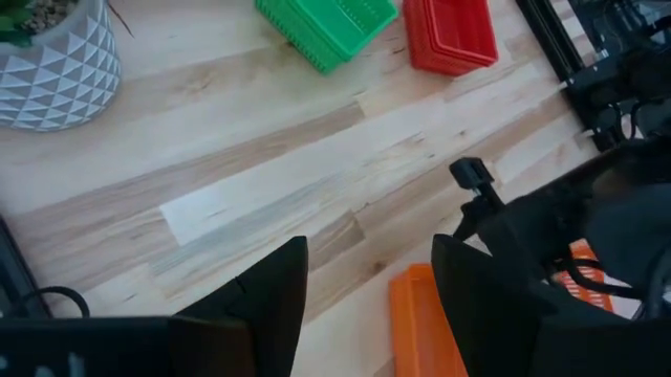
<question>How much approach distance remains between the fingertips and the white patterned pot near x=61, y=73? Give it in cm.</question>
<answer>15.8 cm more.</answer>
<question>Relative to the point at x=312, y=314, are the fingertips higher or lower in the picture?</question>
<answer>In the picture, the fingertips appear higher than the point at x=312, y=314.</answer>
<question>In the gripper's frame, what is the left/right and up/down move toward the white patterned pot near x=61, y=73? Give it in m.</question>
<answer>The sideways and vertical offset from the gripper's axis to the white patterned pot near x=61, y=73 is 0.209 m to the left and 0.053 m up.</answer>
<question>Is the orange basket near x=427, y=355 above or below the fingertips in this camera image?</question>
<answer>The orange basket near x=427, y=355 appears below the fingertips in the camera image.</answer>
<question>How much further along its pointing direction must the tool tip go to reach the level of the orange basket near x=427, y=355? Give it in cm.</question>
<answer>22.0 cm or so.</answer>
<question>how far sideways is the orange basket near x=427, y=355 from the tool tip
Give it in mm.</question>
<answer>96 mm to the right to line up with the orange basket near x=427, y=355.</answer>
